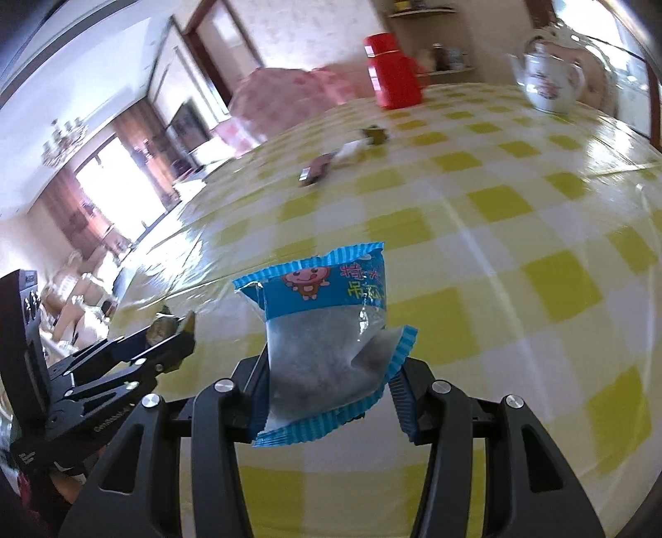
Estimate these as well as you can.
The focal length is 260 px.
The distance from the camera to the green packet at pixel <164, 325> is 160mm.
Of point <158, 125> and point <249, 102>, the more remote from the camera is point <158, 125>.
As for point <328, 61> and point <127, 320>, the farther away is point <328, 61>.
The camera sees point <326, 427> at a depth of 81mm.
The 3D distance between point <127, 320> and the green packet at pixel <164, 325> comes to 283mm.
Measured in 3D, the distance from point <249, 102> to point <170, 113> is 3342mm.
